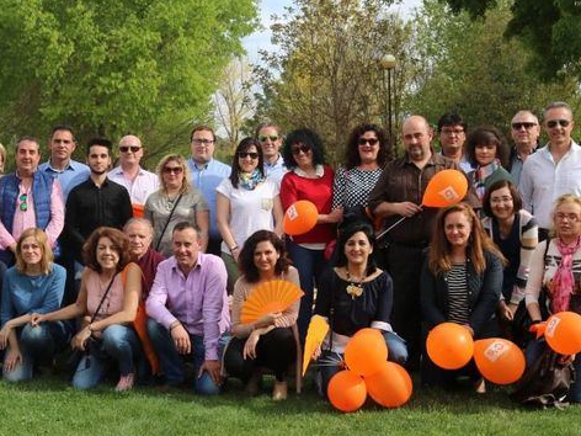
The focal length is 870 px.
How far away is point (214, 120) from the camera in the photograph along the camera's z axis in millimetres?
44604

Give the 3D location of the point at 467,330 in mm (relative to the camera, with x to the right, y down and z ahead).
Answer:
(1152, 734, 5739)

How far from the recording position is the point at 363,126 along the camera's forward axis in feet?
22.0

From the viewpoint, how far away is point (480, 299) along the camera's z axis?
6089 millimetres

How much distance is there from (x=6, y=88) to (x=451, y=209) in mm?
23820

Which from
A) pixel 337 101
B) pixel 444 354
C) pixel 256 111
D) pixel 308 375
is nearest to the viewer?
pixel 444 354

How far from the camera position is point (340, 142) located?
2433 centimetres

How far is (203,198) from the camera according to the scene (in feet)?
23.3

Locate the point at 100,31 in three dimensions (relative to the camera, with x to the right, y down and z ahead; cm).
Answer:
(-572, -561, 2589)

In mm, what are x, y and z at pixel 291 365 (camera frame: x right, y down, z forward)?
(3, 1047, 6224)

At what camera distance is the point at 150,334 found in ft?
21.0

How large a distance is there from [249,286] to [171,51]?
22487 mm

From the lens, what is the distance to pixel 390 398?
18.4 feet

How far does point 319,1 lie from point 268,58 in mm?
2523

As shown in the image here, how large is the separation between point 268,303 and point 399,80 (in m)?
21.1

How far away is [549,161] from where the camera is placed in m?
6.66

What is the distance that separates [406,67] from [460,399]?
73.6 ft

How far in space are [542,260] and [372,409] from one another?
159cm

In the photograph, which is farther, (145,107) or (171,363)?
(145,107)

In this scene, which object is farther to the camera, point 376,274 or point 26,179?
point 26,179

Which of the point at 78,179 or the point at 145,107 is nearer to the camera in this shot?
the point at 78,179

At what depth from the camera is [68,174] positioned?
7.50 m

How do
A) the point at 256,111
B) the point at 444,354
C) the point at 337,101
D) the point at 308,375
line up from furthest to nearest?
the point at 256,111 > the point at 337,101 > the point at 308,375 > the point at 444,354
